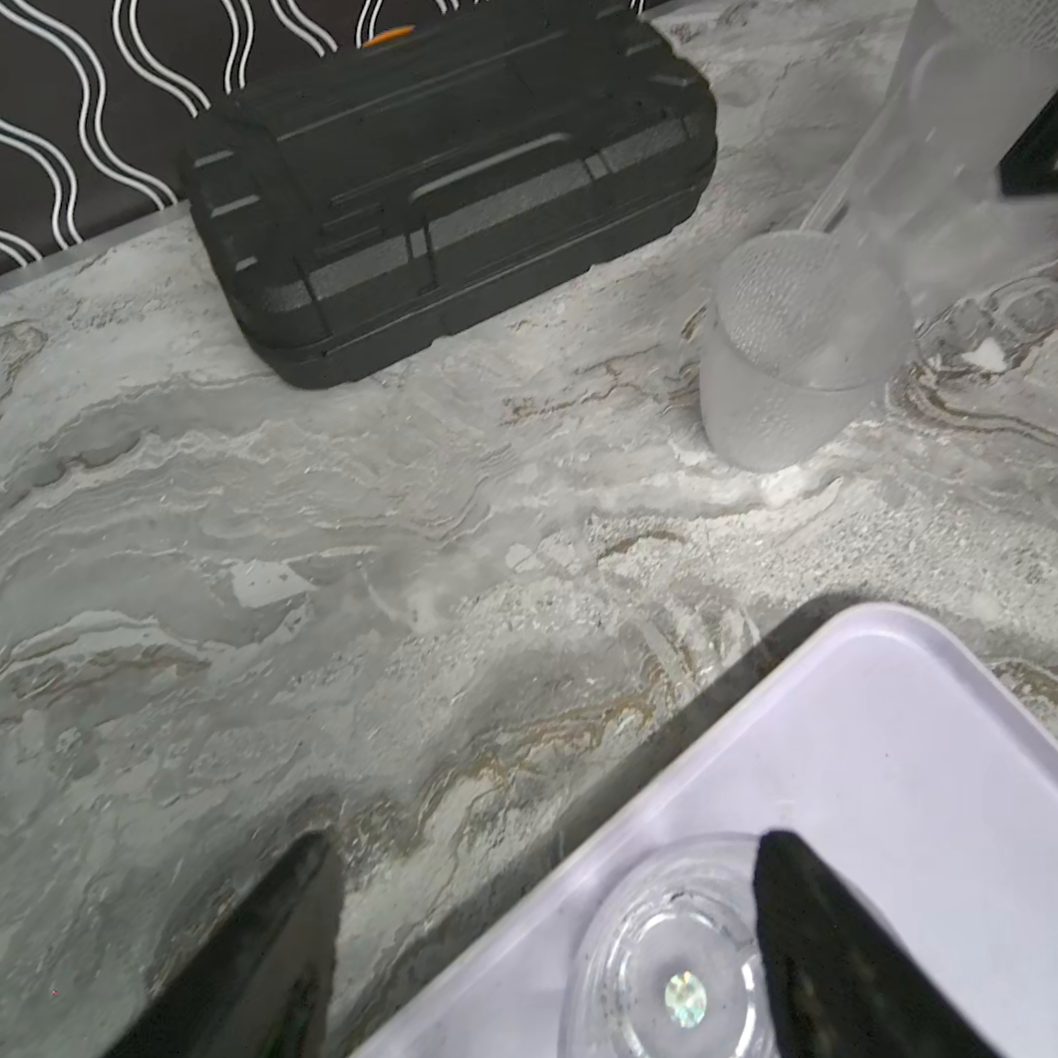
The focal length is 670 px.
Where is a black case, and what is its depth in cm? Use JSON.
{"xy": [411, 182], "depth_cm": 29.2}
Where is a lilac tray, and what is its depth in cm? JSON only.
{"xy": [882, 752], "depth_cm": 25.0}
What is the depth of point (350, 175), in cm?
29.4
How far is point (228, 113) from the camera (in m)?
0.312
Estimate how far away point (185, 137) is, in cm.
30.8
